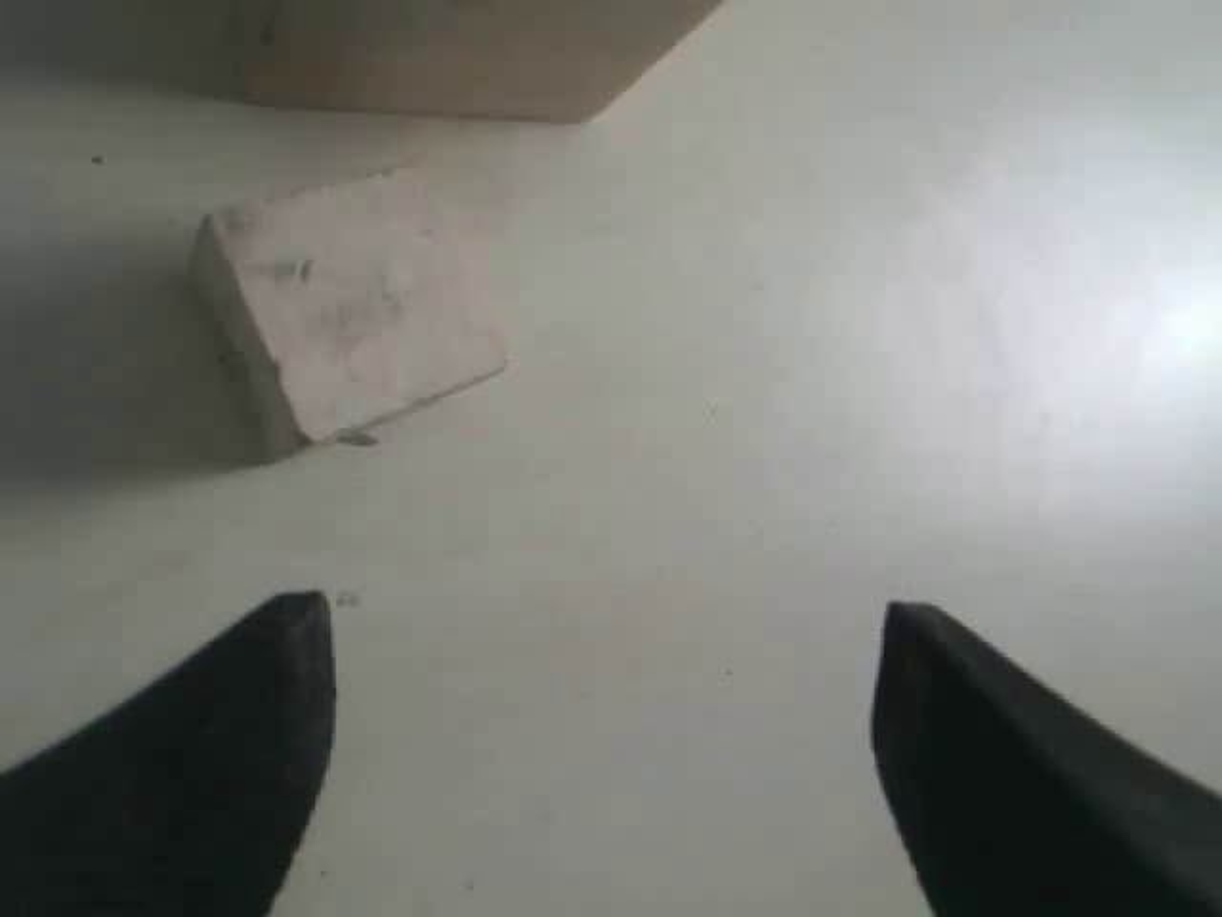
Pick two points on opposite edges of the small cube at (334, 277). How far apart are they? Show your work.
True size ≈ 3.9 cm
Edge pixels: (298, 193), (393, 414)
Size in the image = √((393 − 298)² + (414 − 193)²) = 241 px
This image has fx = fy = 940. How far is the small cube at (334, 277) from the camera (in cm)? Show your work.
Distance = focal length × true size ÷ size in the image = 940 × 3.9 ÷ 241 = 15.2 cm
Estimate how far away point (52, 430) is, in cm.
16.7
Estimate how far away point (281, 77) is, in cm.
18.3
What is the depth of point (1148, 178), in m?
0.338
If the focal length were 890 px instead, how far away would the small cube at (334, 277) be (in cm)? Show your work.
Distance = focal length × true size ÷ size in the image = 890 × 3.9 ÷ 241 = 14.4 cm
